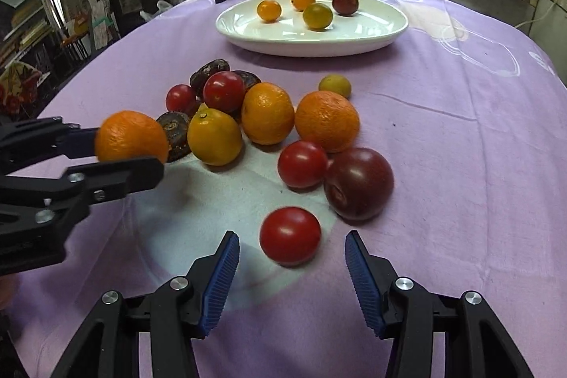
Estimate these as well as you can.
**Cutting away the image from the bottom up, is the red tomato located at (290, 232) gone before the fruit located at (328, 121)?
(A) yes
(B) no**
(A) yes

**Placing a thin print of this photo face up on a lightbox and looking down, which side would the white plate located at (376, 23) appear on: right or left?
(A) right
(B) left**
(A) right

